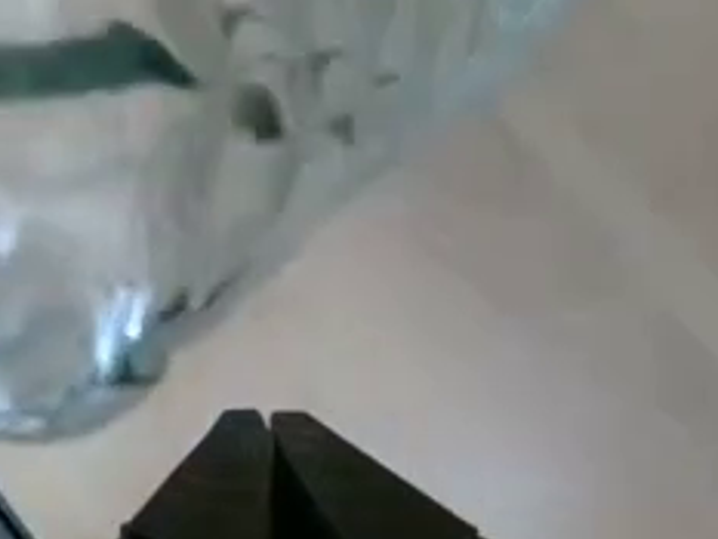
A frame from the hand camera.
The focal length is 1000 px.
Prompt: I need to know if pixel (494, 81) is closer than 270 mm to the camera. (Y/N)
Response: Y

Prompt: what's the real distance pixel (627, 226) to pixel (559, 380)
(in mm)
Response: 23 mm

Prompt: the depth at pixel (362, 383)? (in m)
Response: 0.150 m

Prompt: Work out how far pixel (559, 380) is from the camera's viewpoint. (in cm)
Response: 13.0 cm

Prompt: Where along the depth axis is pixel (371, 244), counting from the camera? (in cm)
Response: 13.7 cm

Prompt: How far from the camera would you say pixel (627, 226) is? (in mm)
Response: 116 mm

